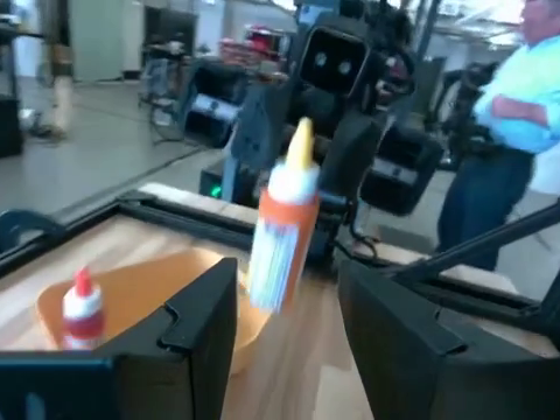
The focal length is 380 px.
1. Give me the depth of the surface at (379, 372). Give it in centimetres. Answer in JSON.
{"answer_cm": 8.2}
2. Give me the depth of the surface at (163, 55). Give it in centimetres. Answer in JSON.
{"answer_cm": 453.8}
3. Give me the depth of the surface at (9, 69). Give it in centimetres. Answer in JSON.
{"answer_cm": 325.1}
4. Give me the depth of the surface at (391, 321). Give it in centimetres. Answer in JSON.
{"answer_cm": 7.6}
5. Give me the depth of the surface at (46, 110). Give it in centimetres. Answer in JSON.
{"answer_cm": 403.9}
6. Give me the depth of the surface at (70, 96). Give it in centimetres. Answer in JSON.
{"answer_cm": 458.5}
